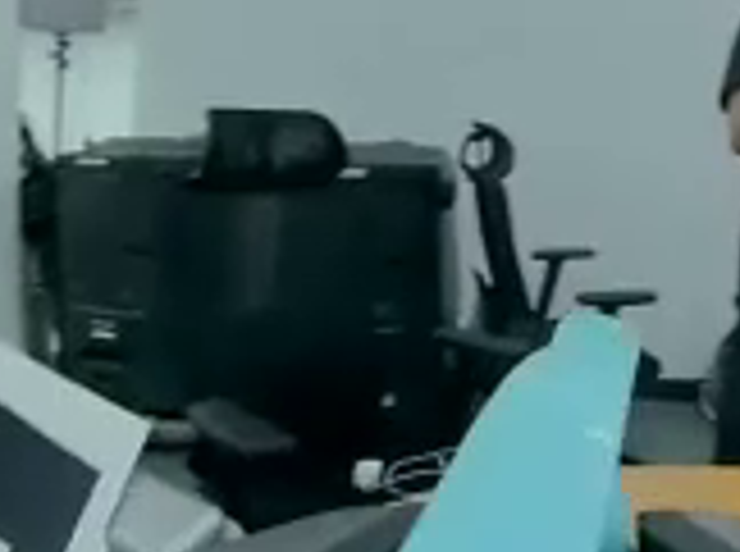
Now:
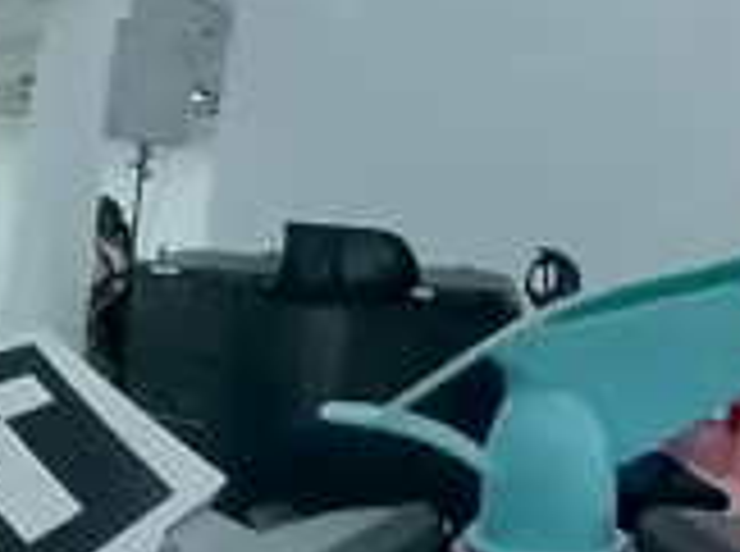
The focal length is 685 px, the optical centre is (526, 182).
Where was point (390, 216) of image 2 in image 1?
[316, 99]
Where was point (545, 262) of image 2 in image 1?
[480, 136]
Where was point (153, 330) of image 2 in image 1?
[82, 225]
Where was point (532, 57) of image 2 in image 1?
out of view
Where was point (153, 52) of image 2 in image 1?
out of view
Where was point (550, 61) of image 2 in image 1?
out of view
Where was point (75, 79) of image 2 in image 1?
out of view
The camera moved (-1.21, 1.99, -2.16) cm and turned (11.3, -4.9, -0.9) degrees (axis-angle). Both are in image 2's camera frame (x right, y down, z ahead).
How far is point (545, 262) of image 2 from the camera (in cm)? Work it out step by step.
Same point in image 1: (480, 136)
Lens distortion: small
With the camera's turn undone = (480, 136) rotated by (-11.3, 4.9, 0.9) degrees = (538, 271)
Parallax in y = 271 − 262 = 9 px, too small to triangulate
Depth by eye ≈ 213.0 cm
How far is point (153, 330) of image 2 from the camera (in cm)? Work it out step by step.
Same point in image 1: (82, 225)
Lens distortion: too large to triangulate
Depth by eye ≈ 229.0 cm
